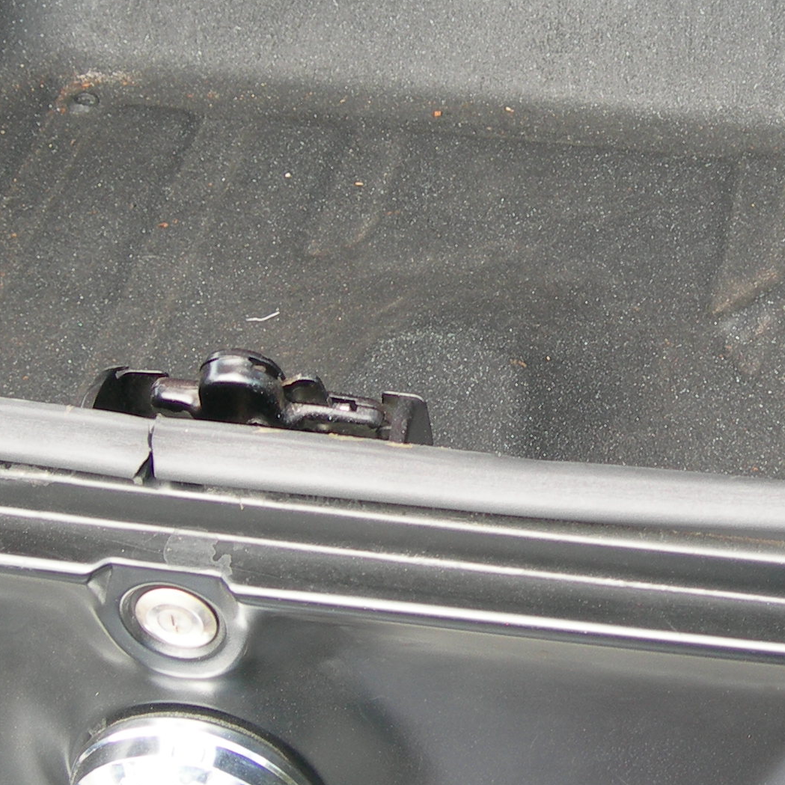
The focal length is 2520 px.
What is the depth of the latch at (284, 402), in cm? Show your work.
Endpoints: (102, 374), (426, 407)
Real size ≈ 13.4 cm
Size in pixels = sqrt((426 - 102)^2 + (407 - 374)^2) = 326 px
Depth = focal length * real size / size in pixels = 2520 * 13.4 / 326 = 103.6 cm
